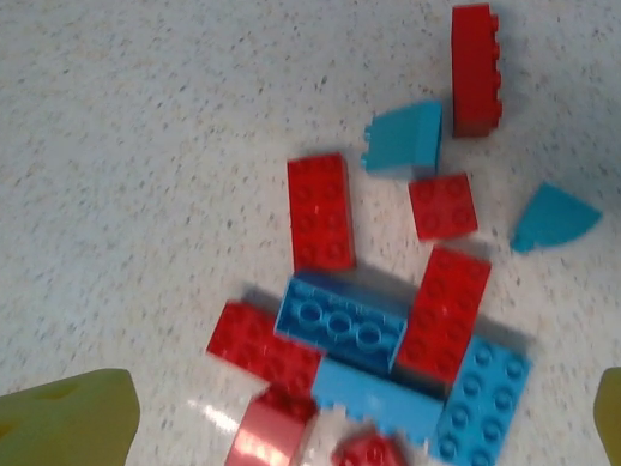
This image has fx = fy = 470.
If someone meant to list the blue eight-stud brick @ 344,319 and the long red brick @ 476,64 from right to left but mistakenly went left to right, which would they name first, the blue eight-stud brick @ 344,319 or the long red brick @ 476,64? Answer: the blue eight-stud brick
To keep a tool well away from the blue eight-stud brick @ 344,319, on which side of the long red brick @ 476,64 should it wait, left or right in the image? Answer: right
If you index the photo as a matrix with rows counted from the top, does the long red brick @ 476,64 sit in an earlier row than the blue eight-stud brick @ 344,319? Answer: yes
